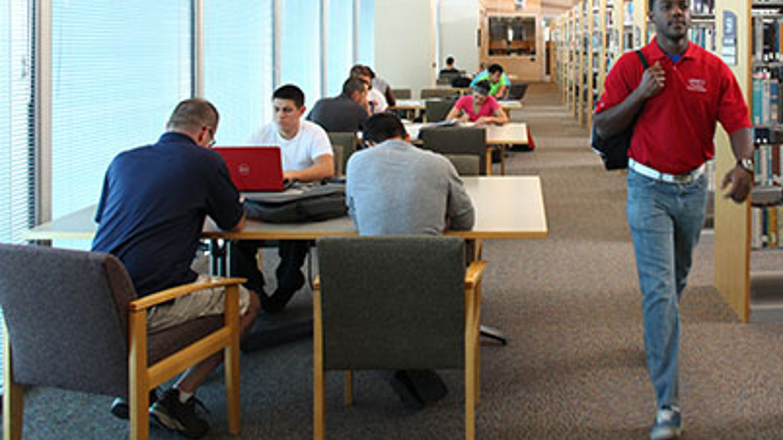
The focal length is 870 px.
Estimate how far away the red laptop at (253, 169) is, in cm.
375.8
